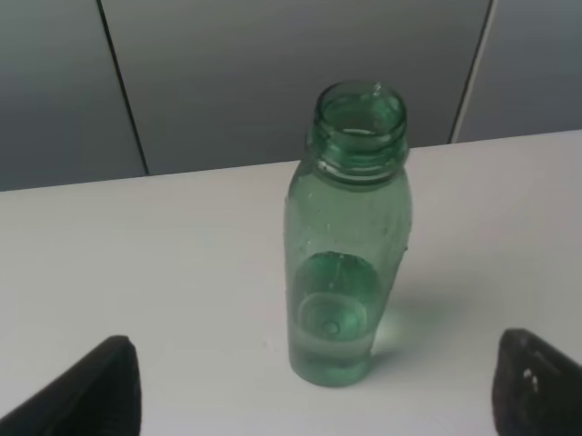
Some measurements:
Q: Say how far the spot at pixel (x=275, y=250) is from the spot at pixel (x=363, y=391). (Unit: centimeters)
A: It comes to 14.1 centimeters.
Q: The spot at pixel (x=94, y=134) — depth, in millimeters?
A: It's about 622 millimeters away.
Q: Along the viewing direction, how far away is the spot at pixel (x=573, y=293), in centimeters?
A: Depth: 44.4 centimeters.
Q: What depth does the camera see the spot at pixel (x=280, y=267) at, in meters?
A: Depth: 0.457 meters.
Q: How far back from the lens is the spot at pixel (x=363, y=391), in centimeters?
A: 38.4 centimeters, roughly.
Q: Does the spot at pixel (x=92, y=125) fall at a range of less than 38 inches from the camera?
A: yes
